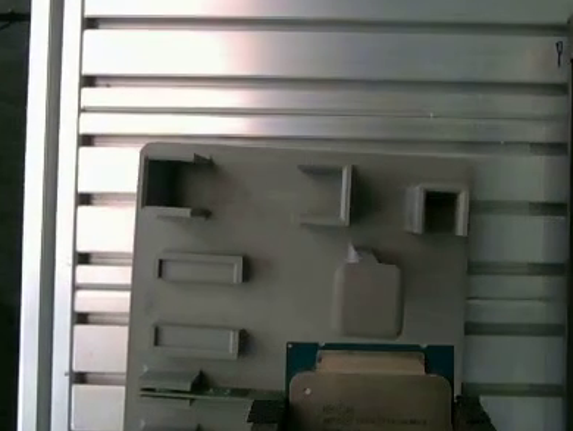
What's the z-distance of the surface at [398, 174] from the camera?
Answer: 376 mm.
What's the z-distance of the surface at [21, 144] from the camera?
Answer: 1305 mm.
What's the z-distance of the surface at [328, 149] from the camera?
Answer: 387 mm.
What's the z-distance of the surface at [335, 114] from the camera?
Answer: 387 mm.
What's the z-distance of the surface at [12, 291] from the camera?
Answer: 1299 mm.
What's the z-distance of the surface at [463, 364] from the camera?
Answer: 378 mm.
